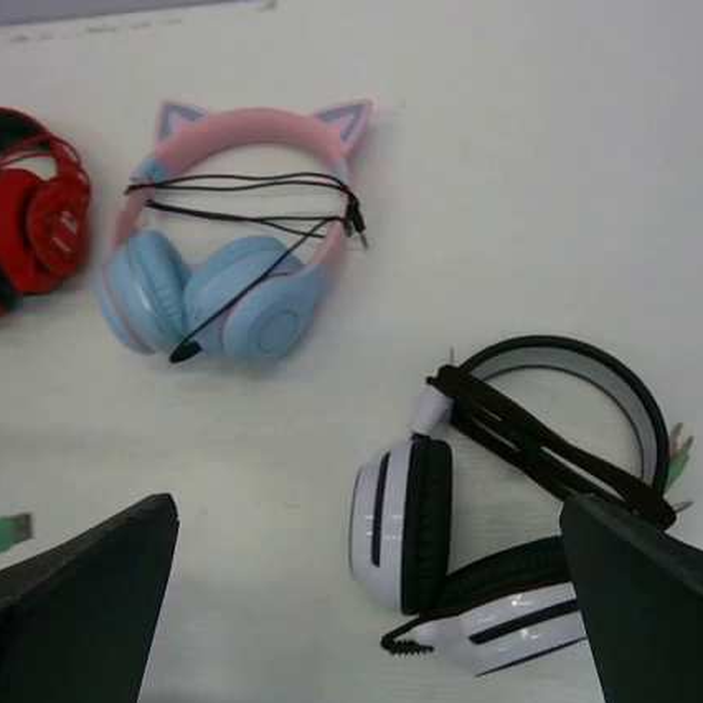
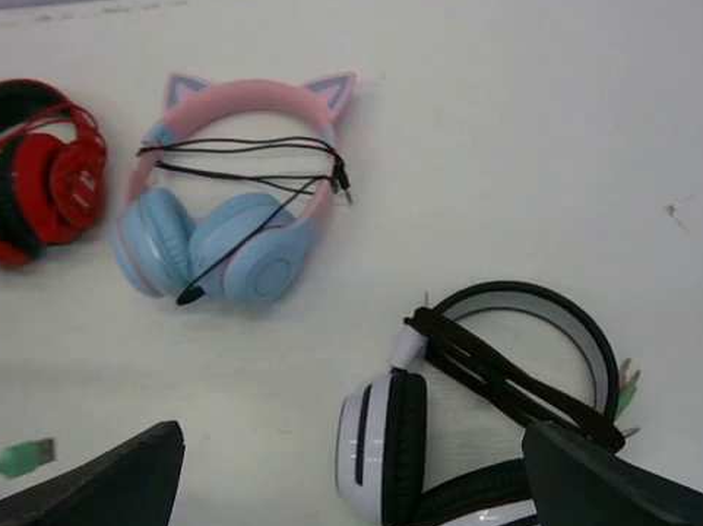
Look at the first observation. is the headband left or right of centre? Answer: left
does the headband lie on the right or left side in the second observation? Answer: left
